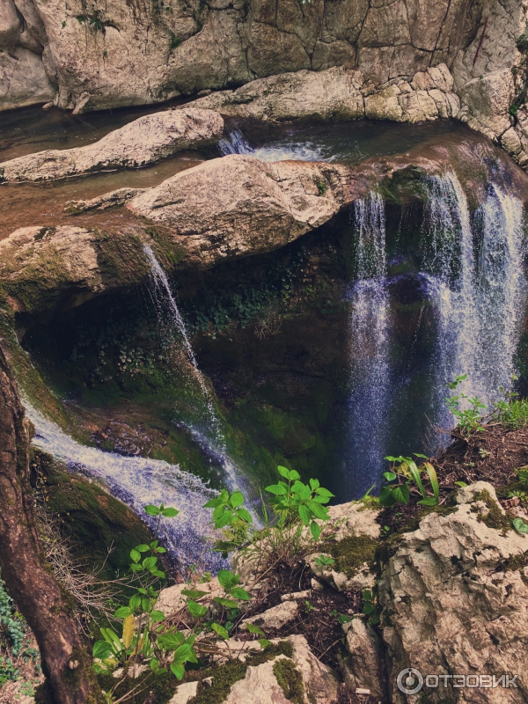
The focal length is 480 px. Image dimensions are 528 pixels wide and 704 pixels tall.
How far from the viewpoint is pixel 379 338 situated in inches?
320

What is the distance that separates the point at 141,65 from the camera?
925 centimetres

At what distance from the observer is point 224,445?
6625 millimetres

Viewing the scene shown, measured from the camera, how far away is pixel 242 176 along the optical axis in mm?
6082

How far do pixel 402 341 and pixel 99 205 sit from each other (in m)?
5.30

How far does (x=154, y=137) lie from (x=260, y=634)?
6.98 meters

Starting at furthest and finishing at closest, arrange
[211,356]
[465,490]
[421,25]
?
[421,25], [211,356], [465,490]

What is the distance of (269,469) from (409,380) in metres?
3.10

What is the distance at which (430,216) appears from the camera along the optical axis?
779 centimetres

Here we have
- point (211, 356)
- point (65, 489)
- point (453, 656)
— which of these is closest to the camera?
point (453, 656)

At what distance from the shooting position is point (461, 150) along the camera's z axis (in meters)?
8.36

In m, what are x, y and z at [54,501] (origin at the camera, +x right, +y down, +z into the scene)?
(-2.01, 1.43, 4.57)

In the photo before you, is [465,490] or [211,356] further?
[211,356]

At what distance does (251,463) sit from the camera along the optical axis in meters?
6.92

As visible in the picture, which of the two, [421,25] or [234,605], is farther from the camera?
[421,25]

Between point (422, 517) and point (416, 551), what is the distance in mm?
270

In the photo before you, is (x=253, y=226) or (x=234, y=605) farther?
(x=253, y=226)

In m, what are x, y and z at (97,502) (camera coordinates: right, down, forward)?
(-1.67, 1.50, 4.76)

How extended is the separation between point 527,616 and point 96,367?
18.1ft

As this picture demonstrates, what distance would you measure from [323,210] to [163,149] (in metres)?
2.71

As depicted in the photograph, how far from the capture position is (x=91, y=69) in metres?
9.06

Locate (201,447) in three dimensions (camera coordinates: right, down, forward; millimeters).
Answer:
(-840, 1274, 6355)

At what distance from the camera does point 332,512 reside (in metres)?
4.05
